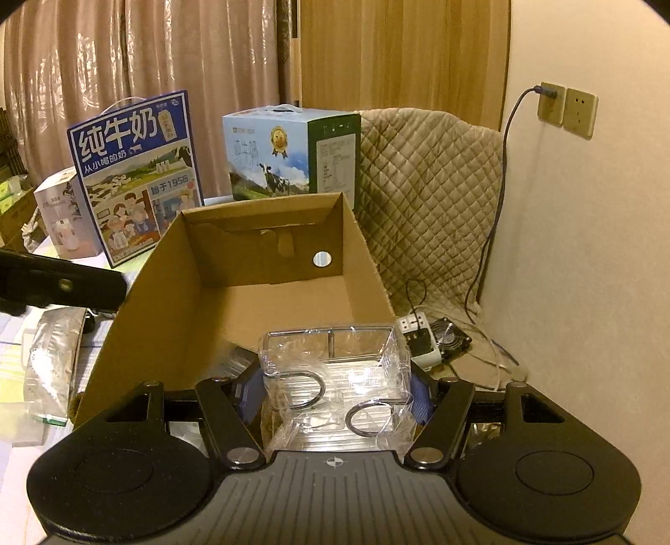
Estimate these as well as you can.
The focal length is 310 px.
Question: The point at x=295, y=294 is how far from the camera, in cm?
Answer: About 43 cm.

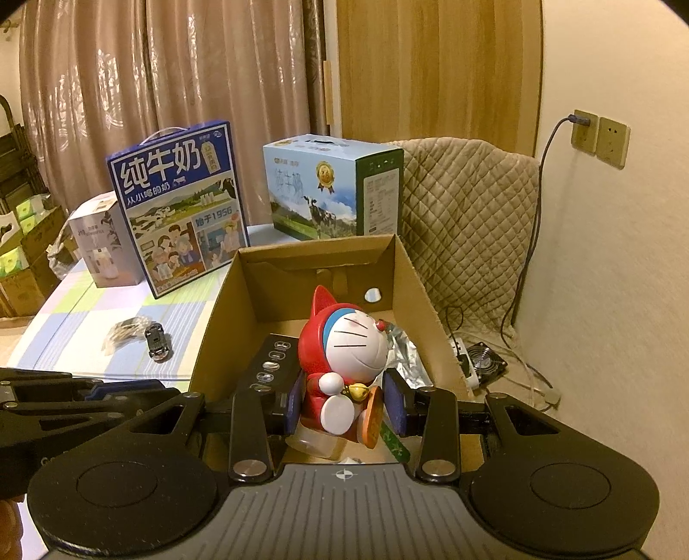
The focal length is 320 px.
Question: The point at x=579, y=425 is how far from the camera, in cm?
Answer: About 57 cm.

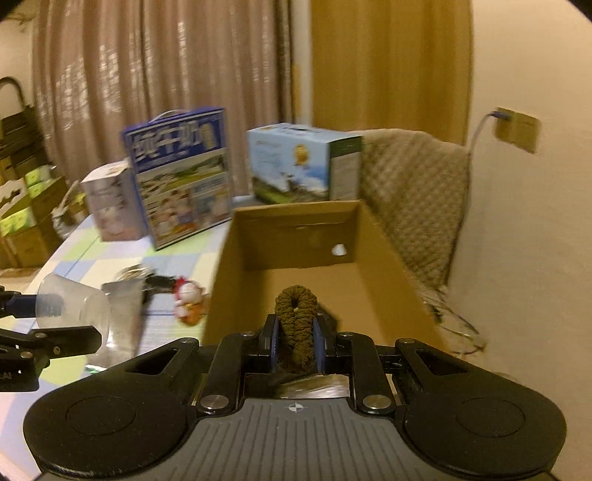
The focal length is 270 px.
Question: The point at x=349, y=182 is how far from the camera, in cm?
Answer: About 60 cm.

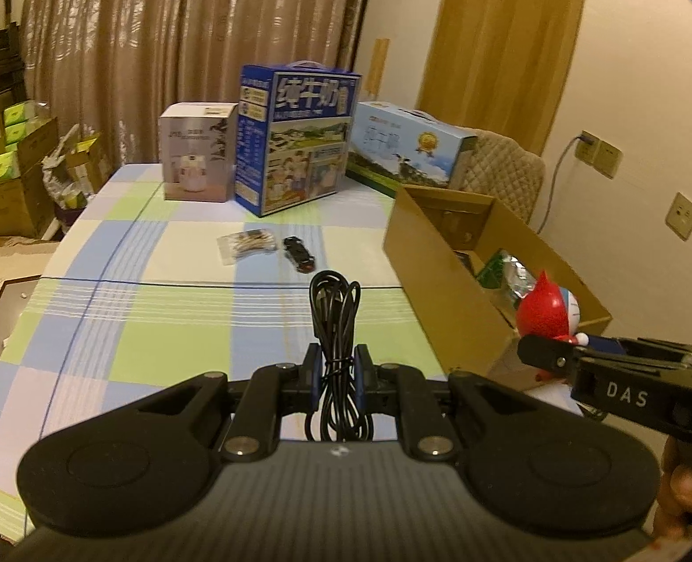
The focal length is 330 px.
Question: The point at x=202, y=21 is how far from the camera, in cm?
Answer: About 107 cm.

